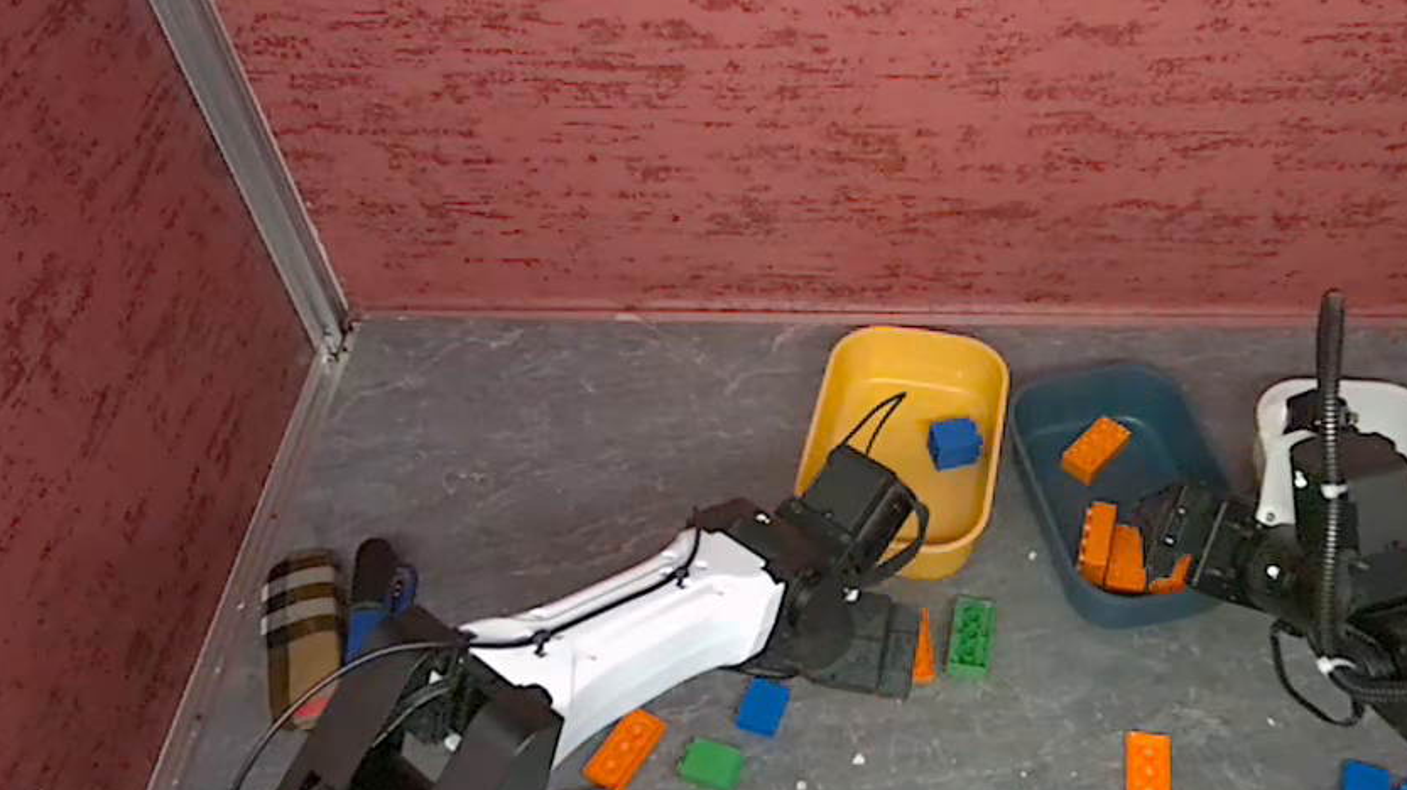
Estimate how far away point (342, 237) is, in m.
1.192
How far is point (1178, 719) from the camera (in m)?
0.967
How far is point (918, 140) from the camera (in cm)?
109.9
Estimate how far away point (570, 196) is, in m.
1.153
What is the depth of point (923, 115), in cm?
107.7
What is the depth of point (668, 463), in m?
1.126
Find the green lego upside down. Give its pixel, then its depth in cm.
(975, 620), 100.3 cm
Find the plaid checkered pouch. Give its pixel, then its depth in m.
(303, 601), 0.991 m
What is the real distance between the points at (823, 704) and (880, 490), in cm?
28.7
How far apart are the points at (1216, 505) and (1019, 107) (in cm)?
44.9
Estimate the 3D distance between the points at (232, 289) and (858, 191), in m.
0.572
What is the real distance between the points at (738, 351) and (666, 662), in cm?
65.5
